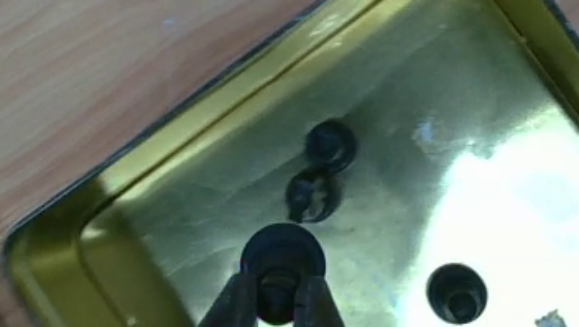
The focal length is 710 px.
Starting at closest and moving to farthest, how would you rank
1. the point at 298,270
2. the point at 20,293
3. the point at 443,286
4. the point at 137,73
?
1. the point at 298,270
2. the point at 20,293
3. the point at 443,286
4. the point at 137,73

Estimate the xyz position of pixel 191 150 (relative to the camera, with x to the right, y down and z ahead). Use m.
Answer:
(-0.034, -0.004, 0.250)

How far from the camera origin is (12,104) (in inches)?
10.46

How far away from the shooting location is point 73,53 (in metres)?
0.262

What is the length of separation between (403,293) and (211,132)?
8.7 centimetres

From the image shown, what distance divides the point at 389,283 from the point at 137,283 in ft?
0.292

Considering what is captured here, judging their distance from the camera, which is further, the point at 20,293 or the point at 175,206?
the point at 175,206

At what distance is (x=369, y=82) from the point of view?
0.241 metres

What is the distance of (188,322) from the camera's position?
25.0 centimetres

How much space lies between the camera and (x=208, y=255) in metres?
0.249

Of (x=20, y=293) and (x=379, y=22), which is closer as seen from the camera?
(x=20, y=293)

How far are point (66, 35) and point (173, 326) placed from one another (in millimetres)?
113

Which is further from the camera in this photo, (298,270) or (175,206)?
(175,206)

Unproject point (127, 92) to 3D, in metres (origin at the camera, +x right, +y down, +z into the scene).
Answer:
(-0.058, -0.025, 0.259)

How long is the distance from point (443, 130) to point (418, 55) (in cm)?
2.7

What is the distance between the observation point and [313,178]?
23.8cm

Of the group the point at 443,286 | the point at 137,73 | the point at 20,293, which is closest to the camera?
the point at 20,293

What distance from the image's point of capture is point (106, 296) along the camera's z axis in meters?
0.254

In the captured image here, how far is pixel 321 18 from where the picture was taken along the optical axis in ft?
0.739

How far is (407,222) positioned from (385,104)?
0.133 ft

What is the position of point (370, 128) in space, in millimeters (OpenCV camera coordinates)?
(28, -11, 241)

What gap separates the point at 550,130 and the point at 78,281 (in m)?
0.167

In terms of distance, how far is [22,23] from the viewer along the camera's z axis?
0.872ft
